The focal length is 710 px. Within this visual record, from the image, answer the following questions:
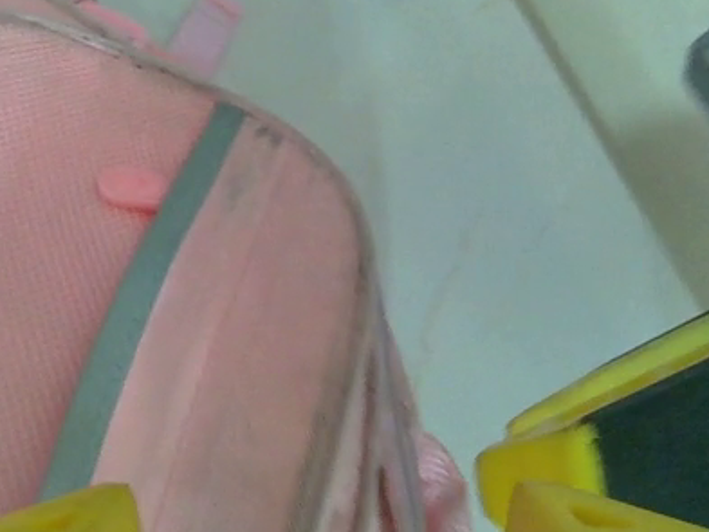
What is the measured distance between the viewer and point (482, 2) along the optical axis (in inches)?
22.40

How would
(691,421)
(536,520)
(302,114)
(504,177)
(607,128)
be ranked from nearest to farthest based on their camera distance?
1. (536,520)
2. (691,421)
3. (302,114)
4. (504,177)
5. (607,128)

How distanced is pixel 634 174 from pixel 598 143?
0.061 meters

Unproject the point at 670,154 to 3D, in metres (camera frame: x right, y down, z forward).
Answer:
(0.266, -0.095, 0.611)

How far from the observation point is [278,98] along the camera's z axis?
15.93 inches

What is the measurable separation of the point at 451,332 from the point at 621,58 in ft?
1.129

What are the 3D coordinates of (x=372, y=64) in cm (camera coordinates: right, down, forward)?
(1.1, -13.2, 46.4)

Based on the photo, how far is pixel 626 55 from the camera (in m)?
0.612

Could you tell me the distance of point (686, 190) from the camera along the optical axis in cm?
61.0

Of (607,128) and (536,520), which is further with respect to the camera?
(607,128)

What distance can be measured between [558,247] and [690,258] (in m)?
0.181

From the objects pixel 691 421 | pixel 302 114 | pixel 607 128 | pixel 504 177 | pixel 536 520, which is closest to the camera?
pixel 536 520

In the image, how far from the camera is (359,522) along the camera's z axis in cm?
21.8

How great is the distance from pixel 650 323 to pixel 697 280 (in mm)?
109

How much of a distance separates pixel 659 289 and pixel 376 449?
0.381 metres

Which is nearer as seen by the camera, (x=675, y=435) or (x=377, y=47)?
(x=675, y=435)

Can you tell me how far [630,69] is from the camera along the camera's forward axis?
0.613 m

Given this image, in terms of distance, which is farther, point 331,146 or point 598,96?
point 598,96

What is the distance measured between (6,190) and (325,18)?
1.008ft

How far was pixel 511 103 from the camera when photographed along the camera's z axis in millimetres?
536

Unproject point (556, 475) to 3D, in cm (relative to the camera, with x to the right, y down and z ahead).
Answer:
(3.7, 3.8, 13.3)

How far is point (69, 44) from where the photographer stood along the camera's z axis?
218 millimetres

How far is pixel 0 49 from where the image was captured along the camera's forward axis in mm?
205
